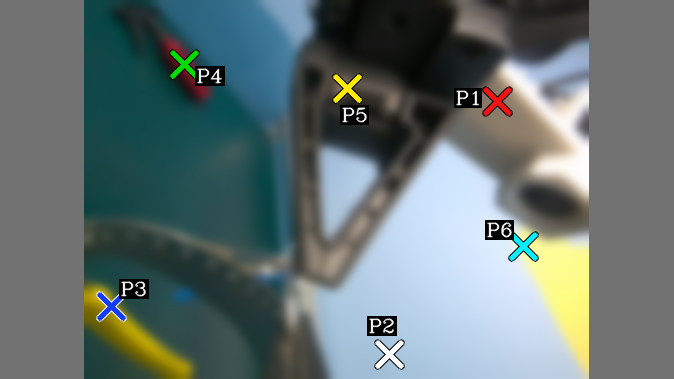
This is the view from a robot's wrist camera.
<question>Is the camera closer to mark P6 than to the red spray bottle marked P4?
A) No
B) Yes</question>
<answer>A</answer>
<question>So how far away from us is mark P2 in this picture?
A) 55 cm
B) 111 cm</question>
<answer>A</answer>
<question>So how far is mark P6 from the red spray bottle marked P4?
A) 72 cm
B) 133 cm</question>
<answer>A</answer>
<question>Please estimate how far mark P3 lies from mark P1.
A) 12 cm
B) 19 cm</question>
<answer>B</answer>
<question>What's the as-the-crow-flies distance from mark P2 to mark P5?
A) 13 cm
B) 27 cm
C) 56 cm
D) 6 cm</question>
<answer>C</answer>
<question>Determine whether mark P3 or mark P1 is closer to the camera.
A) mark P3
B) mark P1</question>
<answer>A</answer>
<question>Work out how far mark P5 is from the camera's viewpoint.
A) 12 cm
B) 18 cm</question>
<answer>A</answer>
